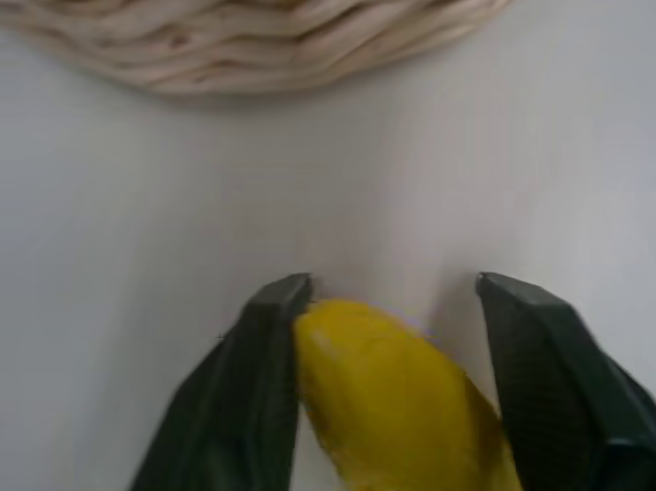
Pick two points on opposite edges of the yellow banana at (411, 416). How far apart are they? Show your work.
True size ≈ 3.0 cm
Edge pixels: (322, 447), (479, 393)
Size in pixels = √((479 − 322)² + (447 − 393)²) = 166 px
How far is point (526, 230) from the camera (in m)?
0.109
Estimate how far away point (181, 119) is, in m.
0.105
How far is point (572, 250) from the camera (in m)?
0.108
